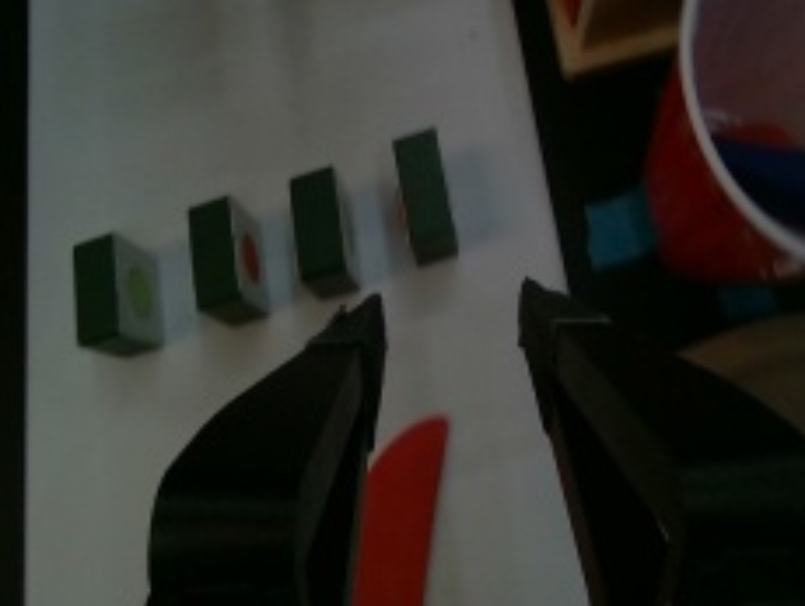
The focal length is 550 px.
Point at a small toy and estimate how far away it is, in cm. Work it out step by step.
Position in the image: (117, 285)
Edges: (79, 297), (159, 291)
Size in pixels = sqrt((159 - 79)^2 + (297 - 291)^2) = 80 px
Actual size ≈ 3.6 cm
Distance = focal length * actual size / size in pixels = 550 * 3.6 / 80 = 24.8 cm
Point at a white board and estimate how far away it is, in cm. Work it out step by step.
Position in the image: (166, 78)
Edges: (29, 252), (558, 252)
Size in pixels = 558 - 29 = 529 px
Actual size ≈ 27.9 cm
Distance = focal length * actual size / size in pixels = 550 * 27.9 / 529 = 29.0 cm
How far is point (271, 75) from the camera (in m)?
0.300
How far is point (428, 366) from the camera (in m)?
0.261
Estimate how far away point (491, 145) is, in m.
0.280
